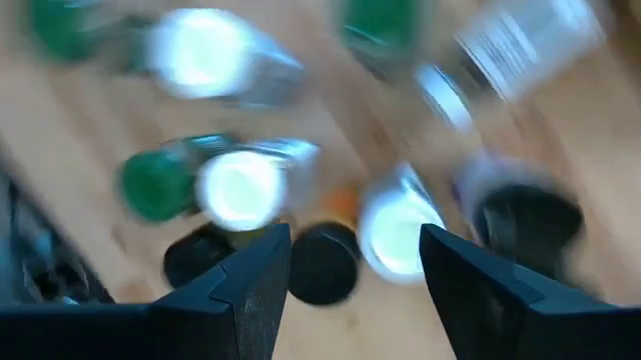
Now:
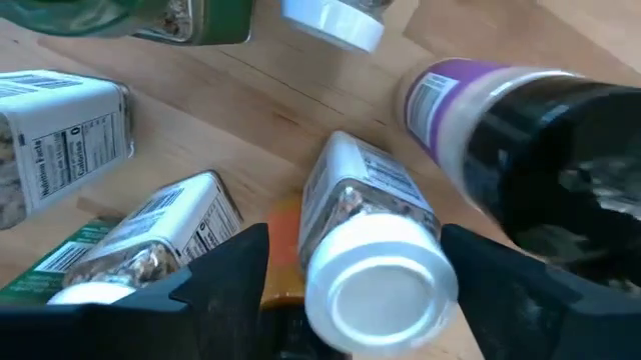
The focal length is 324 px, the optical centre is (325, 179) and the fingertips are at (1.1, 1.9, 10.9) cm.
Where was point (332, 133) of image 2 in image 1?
[401, 161]
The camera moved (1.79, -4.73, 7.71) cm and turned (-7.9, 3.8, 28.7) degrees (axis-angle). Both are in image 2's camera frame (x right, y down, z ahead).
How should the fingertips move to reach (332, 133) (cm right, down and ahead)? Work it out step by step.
Match in image 1: (401, 161)
Lens distortion: small
Without the rotation = (401, 161) rotated by (7.9, -3.8, -28.7) degrees = (352, 88)
Disparity in y = 88 - 133 = -45 px
Pixels from centre = 88 - 179 = -91 px
Depth = (focal length * move down - pixels from centre * move ahead) / disparity = (324 * (-4.73) - (-91) * 7.71) / (-45) = (-1532.52 - (-701.61)) / (-45) = -830.91 / (-45) = 18.5 cm
Right of the camera = (x - centre x) * depth / focal length = (332 - 325) * 18.5 / 324 = 0.4 cm
Down from the camera = (y - centre y) * depth / focal length = (133 - 179) * 18.5 / 324 = -2.6 cm
From the fingertips = (right, down, depth) - fingertips = (0.4, -2.6, 18.5) - (1.1, 1.9, 10.9) = (-0.7, -4.5, 7.6) cm
Between the fingers? no
